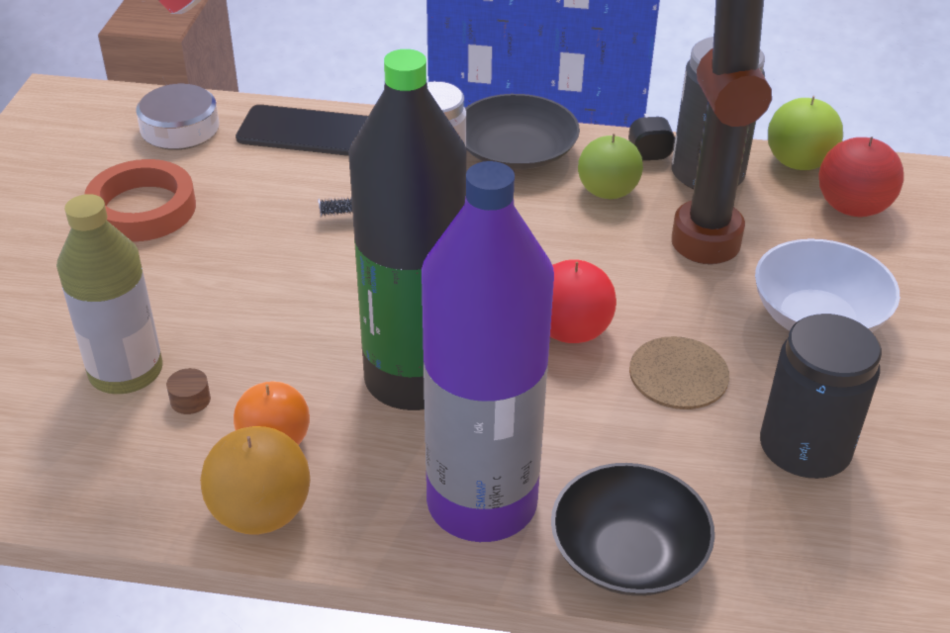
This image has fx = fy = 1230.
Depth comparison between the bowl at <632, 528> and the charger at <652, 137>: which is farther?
the charger
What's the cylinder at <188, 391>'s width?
3.3 cm
